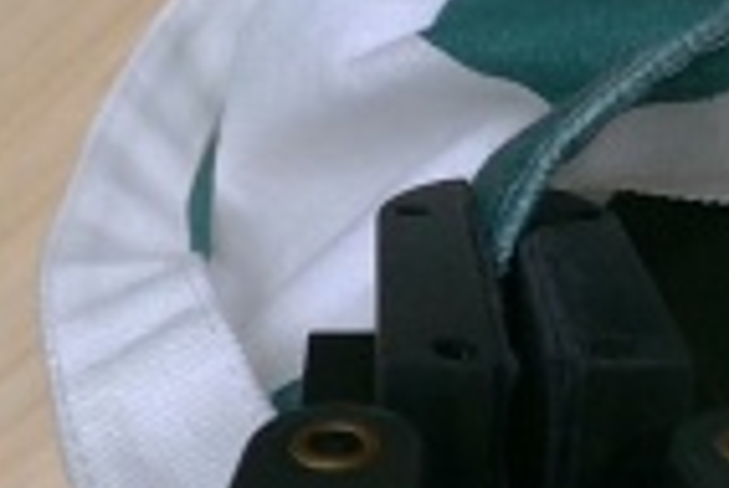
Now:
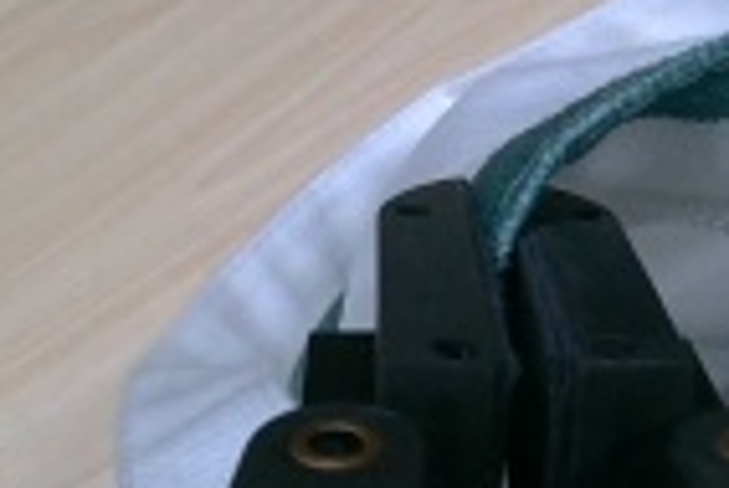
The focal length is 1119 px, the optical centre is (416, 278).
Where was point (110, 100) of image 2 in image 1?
[12, 19]
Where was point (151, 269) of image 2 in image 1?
[65, 166]
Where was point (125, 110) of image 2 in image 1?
[27, 26]
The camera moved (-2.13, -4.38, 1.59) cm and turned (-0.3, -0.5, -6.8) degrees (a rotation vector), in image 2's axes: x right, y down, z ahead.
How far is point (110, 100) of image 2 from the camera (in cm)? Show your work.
In image 1: (12, 19)
Lens distortion: small
Without the rotation = (12, 19) rotated by (0.3, 0.5, 6.8) degrees = (56, -32)
Disparity in y = -32 - 100 = -132 px
Pixels from centre = -32 - 278 = -310 px
Depth = (focal length * move down - pixels from centre * move ahead) / disparity = (1119 * (-4.38) - (-310) * 1.59) / (-132) = (-4901.22 - (-492.9)) / (-132) = -4408.32 / (-132) = 33.4 cm
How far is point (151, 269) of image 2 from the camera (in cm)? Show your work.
In image 1: (65, 166)
Lens distortion: small
Without the rotation = (65, 166) rotated by (0.3, 0.5, 6.8) degrees = (91, 120)
Disparity in y = 120 - 269 = -149 px
Pixels from centre = 120 - 278 = -158 px
Depth = (focal length * move down - pixels from centre * move ahead) / disparity = (1119 * (-4.38) - (-158) * 1.59) / (-149) = (-4901.22 - (-251.22)) / (-149) = -4650 / (-149) = 31.2 cm
